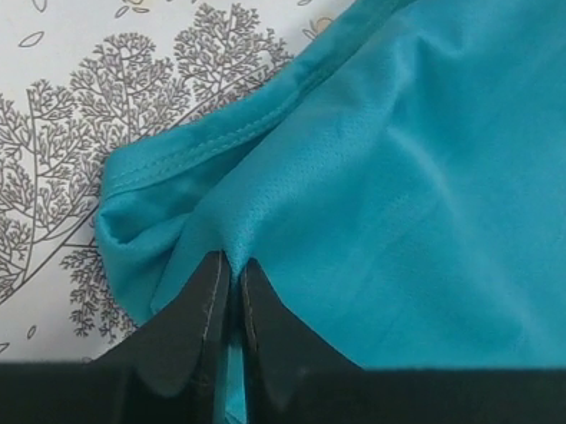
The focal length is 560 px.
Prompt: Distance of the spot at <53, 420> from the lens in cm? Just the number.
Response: 3.1

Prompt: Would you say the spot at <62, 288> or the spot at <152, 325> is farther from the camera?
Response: spot at <62, 288>

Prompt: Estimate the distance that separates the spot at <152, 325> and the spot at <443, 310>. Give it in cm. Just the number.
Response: 14.9

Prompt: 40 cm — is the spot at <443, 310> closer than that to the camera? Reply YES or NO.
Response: YES.

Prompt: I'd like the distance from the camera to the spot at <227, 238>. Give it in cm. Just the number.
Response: 14.3

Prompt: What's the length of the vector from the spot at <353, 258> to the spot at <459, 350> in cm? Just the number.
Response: 6.3

